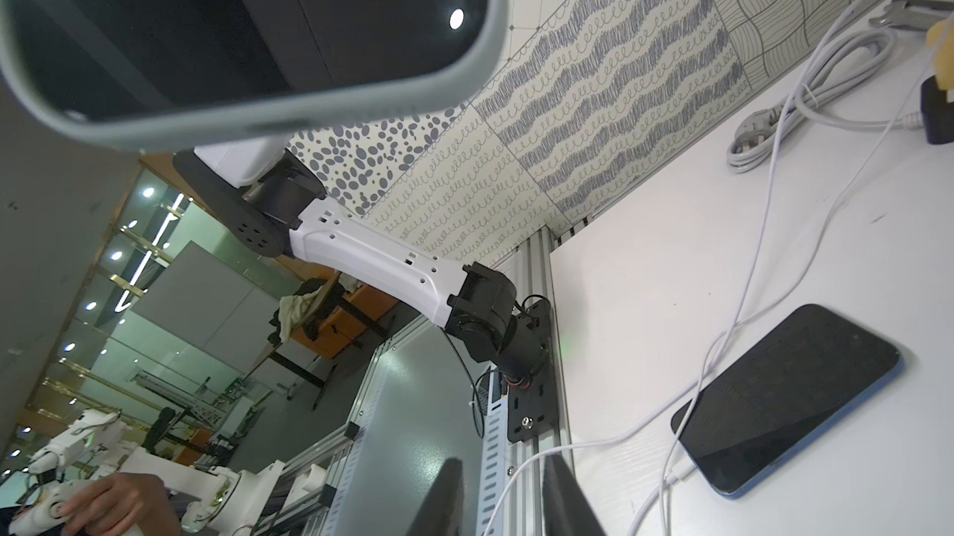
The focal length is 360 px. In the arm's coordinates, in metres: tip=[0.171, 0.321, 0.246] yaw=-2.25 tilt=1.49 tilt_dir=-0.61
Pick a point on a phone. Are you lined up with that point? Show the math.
Phone: at (819, 362)
Going straight down, the gripper lands at: (502, 477)
Gap right in the image: about 0.111 m
Gap up in the image: about 0.136 m
Image right, in the arm's axes = (cos(yaw), sin(yaw)) = (cos(-2.25), sin(-2.25)) = (-0.628, -0.778)
Image up, in the arm's axes = (-sin(yaw), cos(yaw)) = (0.778, -0.628)
Move = gap right * image right + gap up * image up = 0.111 * (-0.628, -0.778) + 0.136 * (0.778, -0.628) = (0.036, -0.172) m
Goal = tip + move = (0.171, 0.321) + (0.036, -0.172) = (0.207, 0.149) m
Distance to move = sqrt(0.036^2 + (-0.172)^2) = 0.176 m
Lined up (within 0.02 m)? 0.176 >= 0.02, so no
